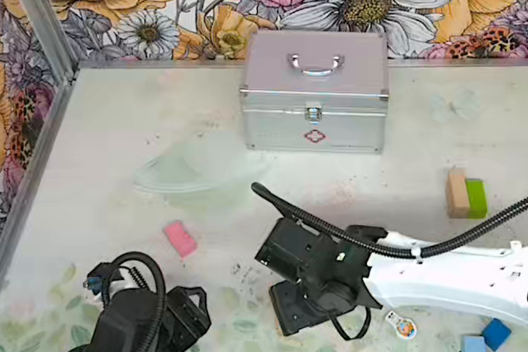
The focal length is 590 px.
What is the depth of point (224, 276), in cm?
93.9
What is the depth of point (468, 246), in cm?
55.3
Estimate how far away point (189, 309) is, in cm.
72.1
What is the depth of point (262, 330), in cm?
87.3
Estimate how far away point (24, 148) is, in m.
1.117
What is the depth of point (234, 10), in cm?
117.4
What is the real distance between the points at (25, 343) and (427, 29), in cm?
90.6
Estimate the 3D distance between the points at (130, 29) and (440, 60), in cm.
66.4
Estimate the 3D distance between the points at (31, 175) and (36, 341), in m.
0.364
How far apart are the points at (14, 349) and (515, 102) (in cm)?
97.4
